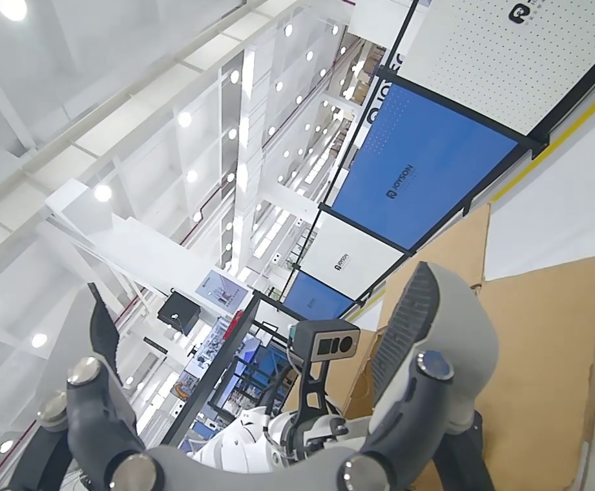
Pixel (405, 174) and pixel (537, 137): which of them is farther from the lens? pixel (405, 174)
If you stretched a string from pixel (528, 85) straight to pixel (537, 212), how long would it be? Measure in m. 0.80
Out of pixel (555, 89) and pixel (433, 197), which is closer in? pixel (555, 89)
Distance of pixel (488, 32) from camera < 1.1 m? nope
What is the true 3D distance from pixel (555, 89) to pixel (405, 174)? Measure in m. 1.12
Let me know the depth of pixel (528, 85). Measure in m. 1.92
